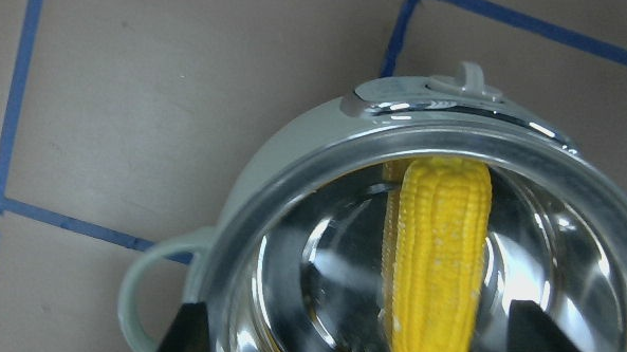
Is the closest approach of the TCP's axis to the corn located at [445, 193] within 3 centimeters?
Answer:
No.
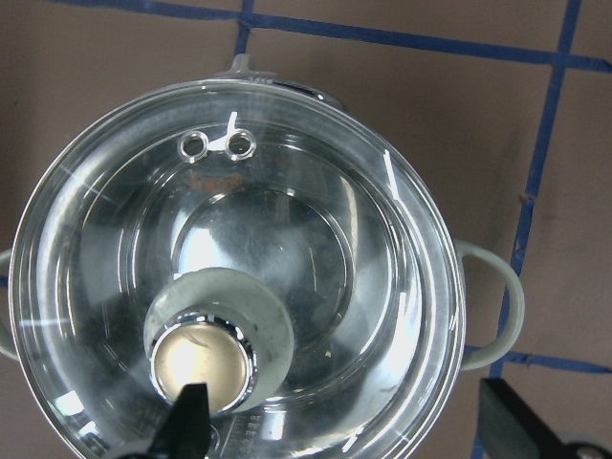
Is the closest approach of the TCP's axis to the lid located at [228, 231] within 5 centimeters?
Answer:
No.
